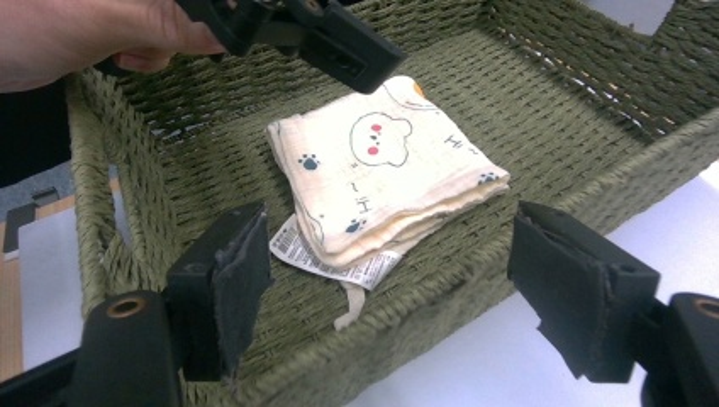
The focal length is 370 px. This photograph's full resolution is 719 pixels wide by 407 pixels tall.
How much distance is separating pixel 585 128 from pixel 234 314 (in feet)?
1.11

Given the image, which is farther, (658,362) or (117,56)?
(117,56)

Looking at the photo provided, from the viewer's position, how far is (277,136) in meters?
0.27

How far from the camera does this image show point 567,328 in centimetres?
7.6

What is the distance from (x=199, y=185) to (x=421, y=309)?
232 millimetres

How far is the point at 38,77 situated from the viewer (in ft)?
0.62

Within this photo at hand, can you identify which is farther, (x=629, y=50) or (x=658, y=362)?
(x=629, y=50)

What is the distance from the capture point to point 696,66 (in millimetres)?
258

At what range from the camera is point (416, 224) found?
0.24 metres

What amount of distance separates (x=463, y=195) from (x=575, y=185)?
0.10m

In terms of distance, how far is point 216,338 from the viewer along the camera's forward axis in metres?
0.07

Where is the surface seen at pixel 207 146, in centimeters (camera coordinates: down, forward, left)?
(-4.9, 31.8, 13.1)

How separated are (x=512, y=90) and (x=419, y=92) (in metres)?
0.10

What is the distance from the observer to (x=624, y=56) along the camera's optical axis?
0.30 metres

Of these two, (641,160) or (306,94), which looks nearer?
(641,160)

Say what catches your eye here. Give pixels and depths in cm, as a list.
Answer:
- white label [294,248]: 24.3 cm
- olive woven basket [543,94]: 34.2 cm
- folded cream cloth [385,182]: 26.5 cm

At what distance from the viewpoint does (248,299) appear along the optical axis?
0.272 feet

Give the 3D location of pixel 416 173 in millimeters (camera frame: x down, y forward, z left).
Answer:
(-21, 267, -42)
